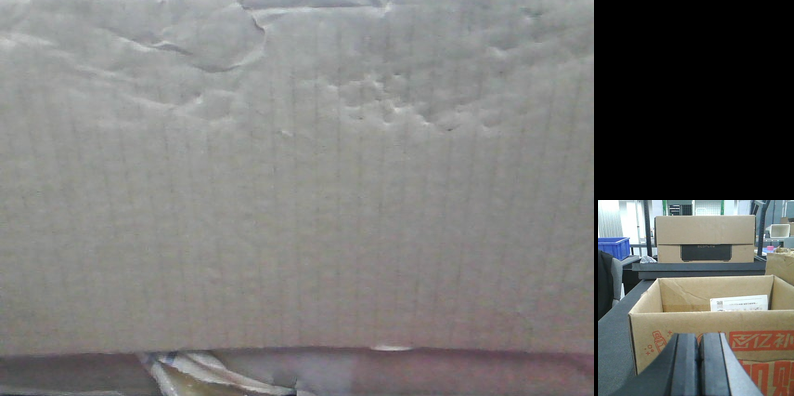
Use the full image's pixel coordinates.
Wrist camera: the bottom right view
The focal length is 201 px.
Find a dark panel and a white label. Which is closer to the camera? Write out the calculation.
Dark panel: pixel (706, 253), depth ≈ 96.3 cm
White label: pixel (739, 303), depth ≈ 34.6 cm
Compare the depths: 34.6 < 96.3
Answer: white label
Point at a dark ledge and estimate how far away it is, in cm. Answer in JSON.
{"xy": [699, 269], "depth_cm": 95.0}
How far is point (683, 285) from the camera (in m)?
0.364
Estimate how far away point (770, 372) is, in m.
0.232
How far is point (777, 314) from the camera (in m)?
0.213
